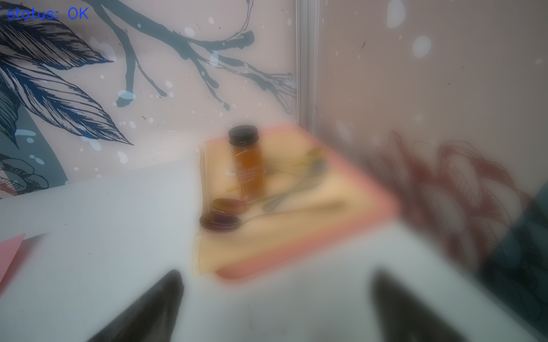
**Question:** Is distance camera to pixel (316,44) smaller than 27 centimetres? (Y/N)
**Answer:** N

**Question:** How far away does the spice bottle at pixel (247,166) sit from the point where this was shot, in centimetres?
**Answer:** Its depth is about 28.3 centimetres.

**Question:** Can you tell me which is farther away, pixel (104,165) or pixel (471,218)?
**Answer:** It would be pixel (104,165).

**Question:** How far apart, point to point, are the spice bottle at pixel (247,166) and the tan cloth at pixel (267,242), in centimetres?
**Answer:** About 10.3 centimetres, straight-line.

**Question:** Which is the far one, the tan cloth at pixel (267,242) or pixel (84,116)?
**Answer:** Pixel (84,116) is more distant.

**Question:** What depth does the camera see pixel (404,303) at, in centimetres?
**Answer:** Maybe 7.6 centimetres.

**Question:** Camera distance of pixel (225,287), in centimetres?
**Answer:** Depth: 21.0 centimetres.

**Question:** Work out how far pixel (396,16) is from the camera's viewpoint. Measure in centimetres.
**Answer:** Close to 26.4 centimetres.

